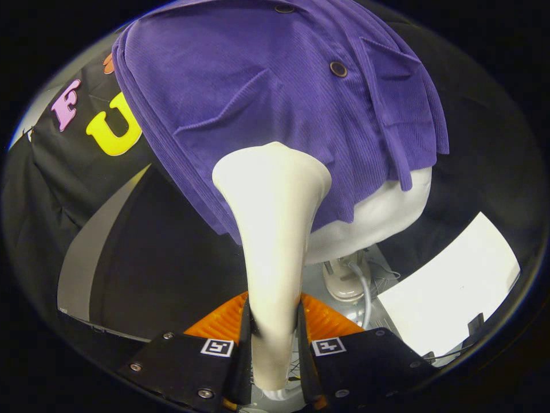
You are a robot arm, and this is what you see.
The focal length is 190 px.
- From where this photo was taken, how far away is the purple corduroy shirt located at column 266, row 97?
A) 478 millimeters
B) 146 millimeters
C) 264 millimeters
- B) 146 millimeters
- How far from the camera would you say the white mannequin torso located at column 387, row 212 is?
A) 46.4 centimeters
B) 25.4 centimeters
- B) 25.4 centimeters
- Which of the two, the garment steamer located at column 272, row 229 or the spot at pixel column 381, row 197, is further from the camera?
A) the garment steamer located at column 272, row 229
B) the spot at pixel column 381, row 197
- B) the spot at pixel column 381, row 197
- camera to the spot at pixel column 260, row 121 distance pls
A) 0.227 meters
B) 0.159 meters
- B) 0.159 meters
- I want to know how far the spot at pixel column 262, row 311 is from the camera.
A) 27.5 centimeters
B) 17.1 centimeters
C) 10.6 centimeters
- C) 10.6 centimeters
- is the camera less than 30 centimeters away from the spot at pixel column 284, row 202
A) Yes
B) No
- A) Yes
